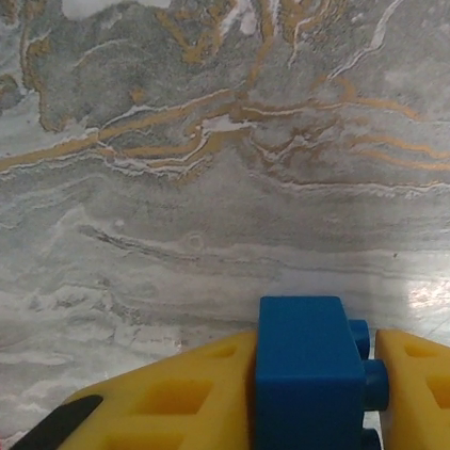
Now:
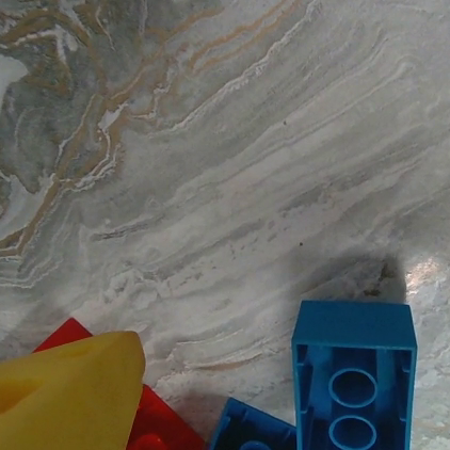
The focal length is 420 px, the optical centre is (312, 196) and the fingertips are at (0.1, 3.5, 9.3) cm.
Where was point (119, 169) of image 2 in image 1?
[187, 180]
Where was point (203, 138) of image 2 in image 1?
[307, 215]
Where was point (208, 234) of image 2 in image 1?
[231, 307]
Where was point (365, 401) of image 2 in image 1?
out of view
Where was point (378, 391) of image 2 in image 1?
out of view
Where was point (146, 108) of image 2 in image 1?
[273, 145]
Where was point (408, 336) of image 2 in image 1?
out of view
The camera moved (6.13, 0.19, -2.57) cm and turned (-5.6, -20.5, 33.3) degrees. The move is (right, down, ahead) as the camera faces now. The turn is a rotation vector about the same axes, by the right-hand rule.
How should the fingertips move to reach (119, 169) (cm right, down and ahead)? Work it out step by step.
Same point in image 1: (187, 180)
Lens distortion: small
Without the rotation = (187, 180) rotated by (5.6, 20.5, -33.3) degrees = (332, 169)
Disparity in x = 332 - 119 = 213 px
Pixels from centre = 332 - 312 = 20 px
Depth = (focal length * move right - pixels from centre * move ahead) / disparity = (420 * 6.13 - 20 * (-2.57)) / 213 = (2574.6 - (-51.4)) / 213 = 2626 / 213 = 12.3 cm
Right of the camera = (x - centre x) * depth / focal length = (119 - 312) * 12.3 / 420 = -5.7 cm
Down from the camera = (y - centre y) * depth / focal length = (169 - 196) * 12.3 / 420 = -0.8 cm
Offset = (right, down, depth) - fingertips = (-5.7, -0.8, 12.3) - (0.1, 3.5, 9.3) = (-5.8, -4.3, 3.0) cm
Between the fingers? no
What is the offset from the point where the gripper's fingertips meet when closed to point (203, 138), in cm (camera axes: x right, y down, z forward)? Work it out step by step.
Same point in image 1: (307, 215)
Lens distortion: small
Without the rotation = (307, 215) rotated by (5.6, 20.5, -33.3) degrees = (455, 131)
Disparity in x = 455 - 203 = 252 px
Pixels from centre = 455 - 312 = 143 px
Depth = (focal length * move right - pixels from centre * move ahead) / disparity = (420 * 6.13 - 143 * (-2.57)) / 252 = (2574.6 - (-367.51)) / 252 = 2942.11 / 252 = 11.7 cm
Right of the camera = (x - centre x) * depth / focal length = (203 - 312) * 11.7 / 420 = -3.0 cm
Down from the camera = (y - centre y) * depth / focal length = (138 - 196) * 11.7 / 420 = -1.6 cm
Offset = (right, down, depth) - fingertips = (-3.0, -1.6, 11.7) - (0.1, 3.5, 9.3) = (-3.1, -5.1, 2.4) cm
Between the fingers? no
